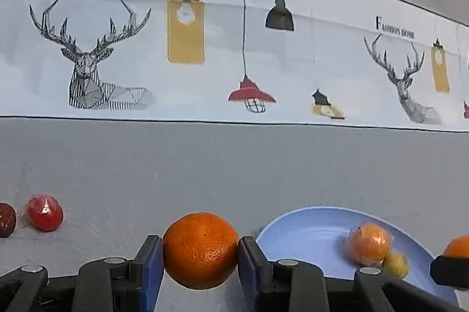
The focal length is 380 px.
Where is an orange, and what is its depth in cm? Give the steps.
Pixel: (201, 243)
Edges: (201, 212), (201, 289)
Size in pixels = 289 − 212 = 77 px
True size ≈ 3.3 cm
Distance from the camera = focal length × true size / size in pixels = 380 × 3.3 / 77 = 16.3 cm
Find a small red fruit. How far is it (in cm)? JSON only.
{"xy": [46, 213], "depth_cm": 29.5}
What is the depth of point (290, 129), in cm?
55.0
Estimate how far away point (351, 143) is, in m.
0.55
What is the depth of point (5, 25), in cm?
50.4
